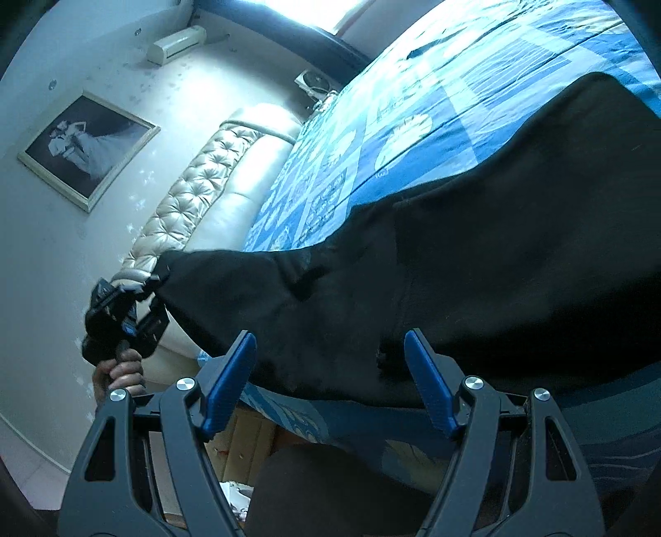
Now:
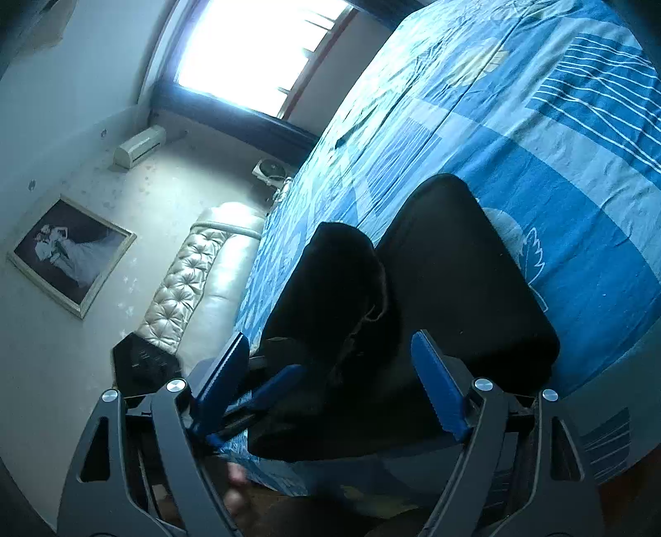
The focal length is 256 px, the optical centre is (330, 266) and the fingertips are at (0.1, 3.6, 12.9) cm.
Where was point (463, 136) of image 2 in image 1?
[600, 66]
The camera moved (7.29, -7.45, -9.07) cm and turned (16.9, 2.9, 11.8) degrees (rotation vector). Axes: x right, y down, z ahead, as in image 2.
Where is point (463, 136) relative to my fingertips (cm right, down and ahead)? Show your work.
Match in image 1: (600, 66)
Lens distortion: too large to triangulate
Estimated depth: about 23.5 cm
Right of the camera: about 15.3 cm
Down from the camera: about -15.0 cm
From the fingertips = (right, down, depth) - fingertips = (15.3, -15.0, 23.5) - (0.1, 3.6, 12.9) = (15.2, -18.6, 10.6) cm
Between the fingers? no
